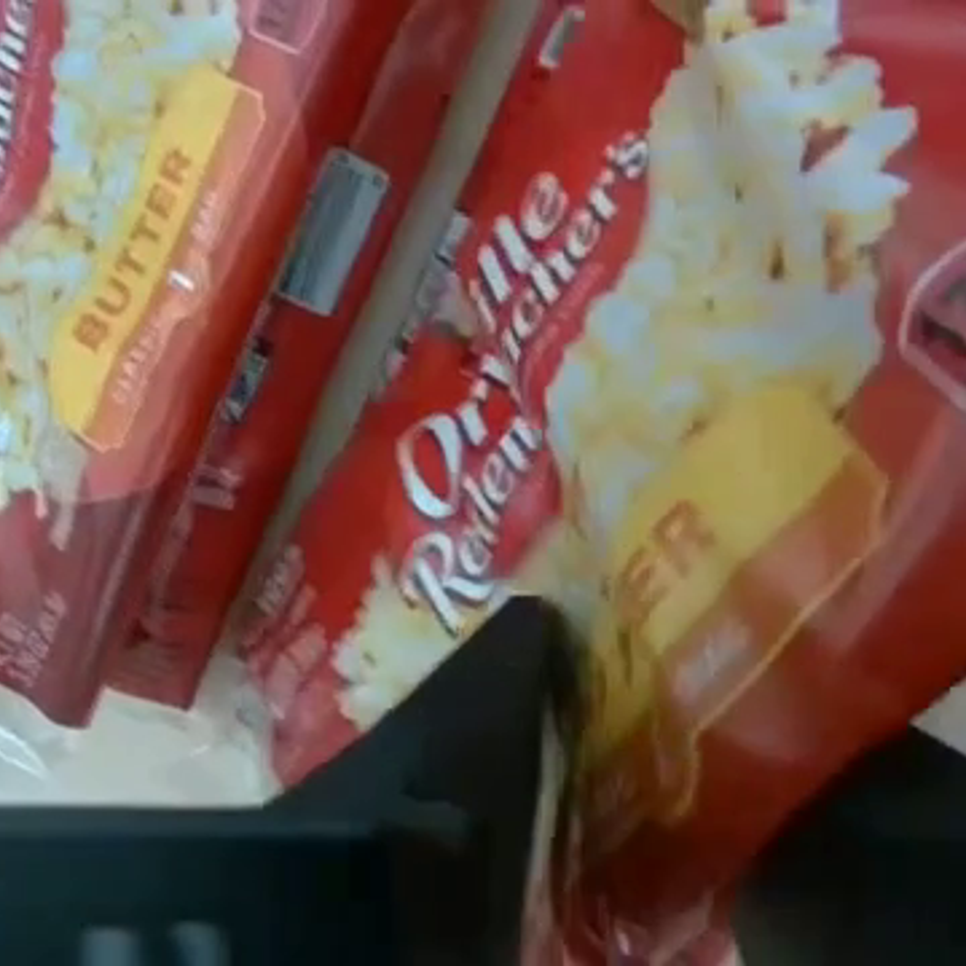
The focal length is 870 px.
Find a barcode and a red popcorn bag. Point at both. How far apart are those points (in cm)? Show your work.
Barcode: pixel (350, 189), depth ≈ 12.6 cm
Red popcorn bag: pixel (905, 283), depth ≈ 6.5 cm
Offset across the image ≈ 6.1 cm
Depth offset = 12.6 - 6.5 = 6.1 cm
Distance = sqrt(offset across the image^2 + depth offset^2) = sqrt(6.1^2 + 6.1^2) = 8.6 cm
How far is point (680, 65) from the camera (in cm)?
9.8
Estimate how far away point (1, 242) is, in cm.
13.4
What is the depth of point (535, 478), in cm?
10.6
